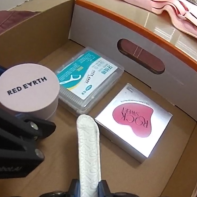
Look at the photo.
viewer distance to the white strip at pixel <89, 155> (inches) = 5.9
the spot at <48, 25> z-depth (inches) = 9.2
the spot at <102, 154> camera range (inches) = 7.7
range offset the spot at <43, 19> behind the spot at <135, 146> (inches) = 1.3
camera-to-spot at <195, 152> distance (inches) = 7.1
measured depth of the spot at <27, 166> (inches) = 3.9
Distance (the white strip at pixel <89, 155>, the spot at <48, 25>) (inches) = 6.8
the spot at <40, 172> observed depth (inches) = 6.9
